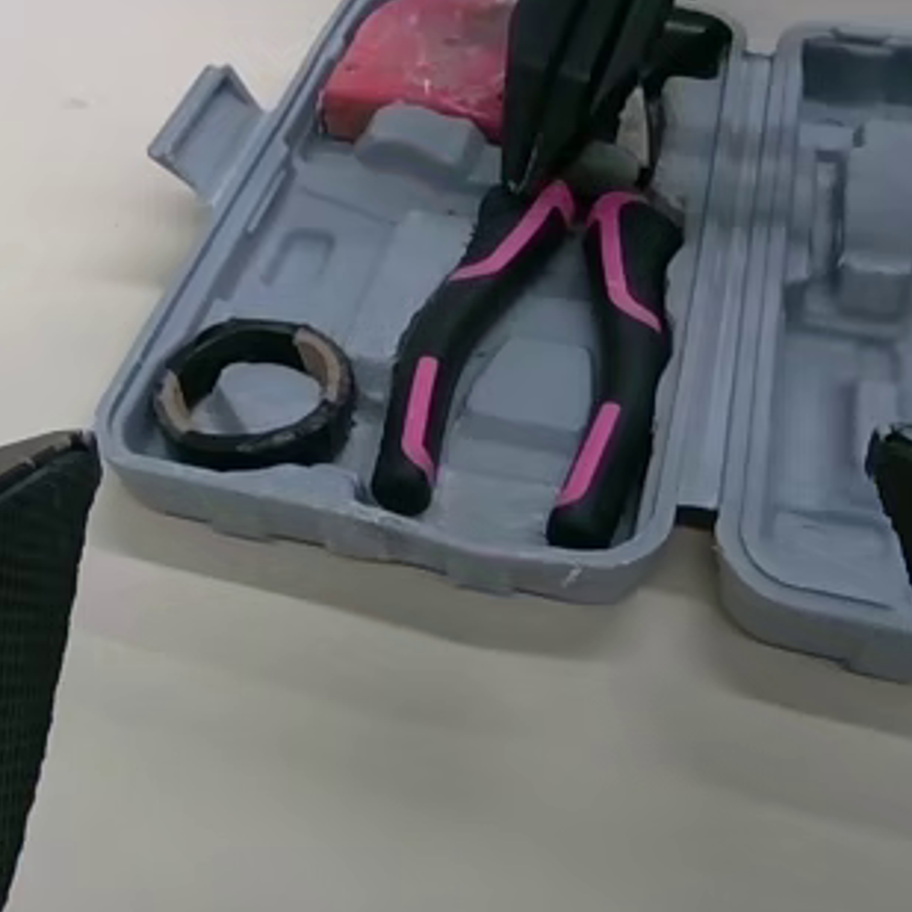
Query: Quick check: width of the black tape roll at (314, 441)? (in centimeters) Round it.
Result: Looks like 4 centimeters.
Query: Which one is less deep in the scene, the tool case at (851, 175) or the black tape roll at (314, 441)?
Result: The black tape roll is the nearer one.
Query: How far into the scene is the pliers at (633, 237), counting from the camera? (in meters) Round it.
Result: That's 0.27 meters.
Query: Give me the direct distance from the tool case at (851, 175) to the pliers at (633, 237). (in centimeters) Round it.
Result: 6 centimeters or so.
